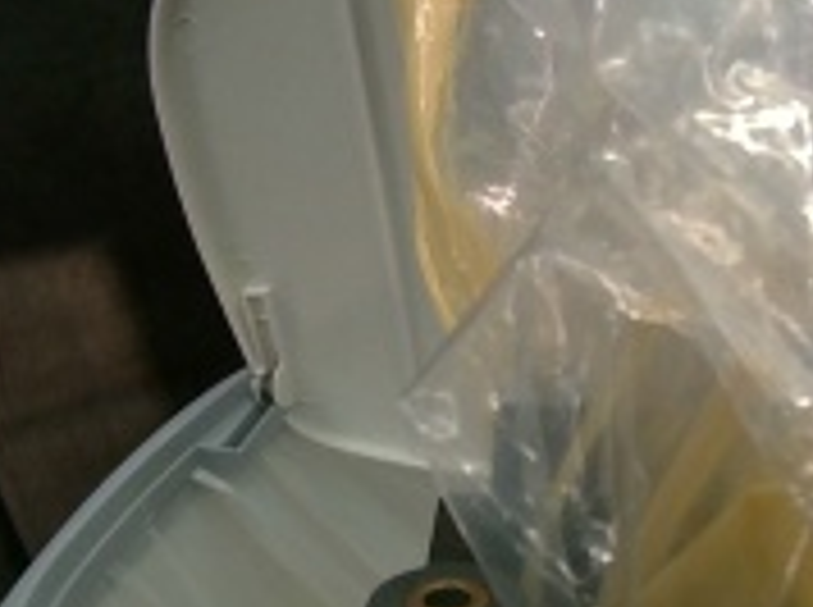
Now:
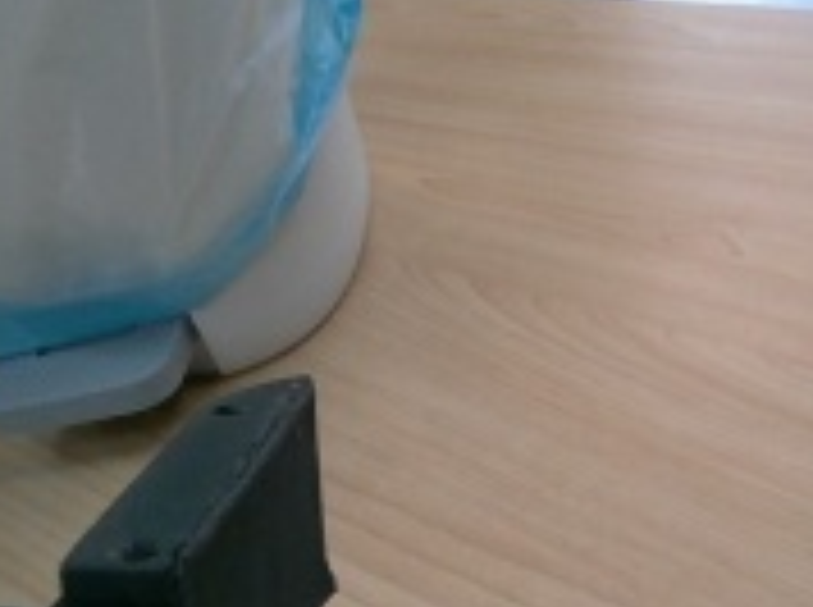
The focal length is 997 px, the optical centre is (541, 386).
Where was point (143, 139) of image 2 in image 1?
out of view
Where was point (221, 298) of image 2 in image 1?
out of view
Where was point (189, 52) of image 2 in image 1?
out of view
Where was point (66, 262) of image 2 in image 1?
out of view
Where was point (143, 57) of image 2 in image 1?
out of view
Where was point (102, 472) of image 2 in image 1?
out of view
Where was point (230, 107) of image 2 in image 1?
out of view
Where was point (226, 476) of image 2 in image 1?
on the gripper
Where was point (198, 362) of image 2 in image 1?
out of view
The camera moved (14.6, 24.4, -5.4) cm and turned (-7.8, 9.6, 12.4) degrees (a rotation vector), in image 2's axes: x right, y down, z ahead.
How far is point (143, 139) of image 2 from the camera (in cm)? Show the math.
In image 1: out of view, so can't triangulate
Depth by eye ≈ 27.7 cm
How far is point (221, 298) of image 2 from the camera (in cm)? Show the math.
In image 1: out of view, so can't triangulate
Depth by eye ≈ 32.8 cm
